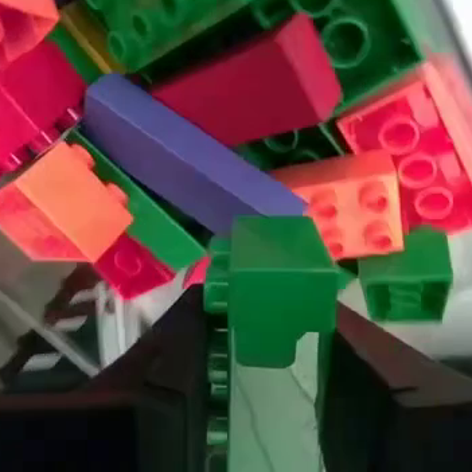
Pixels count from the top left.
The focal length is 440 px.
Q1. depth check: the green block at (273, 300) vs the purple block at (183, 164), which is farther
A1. purple block

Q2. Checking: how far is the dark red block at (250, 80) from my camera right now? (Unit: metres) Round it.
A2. 0.11

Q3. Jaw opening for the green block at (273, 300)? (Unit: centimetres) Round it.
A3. 2

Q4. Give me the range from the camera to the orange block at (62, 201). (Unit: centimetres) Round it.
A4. 13

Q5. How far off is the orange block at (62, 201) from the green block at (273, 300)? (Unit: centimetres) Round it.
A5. 8

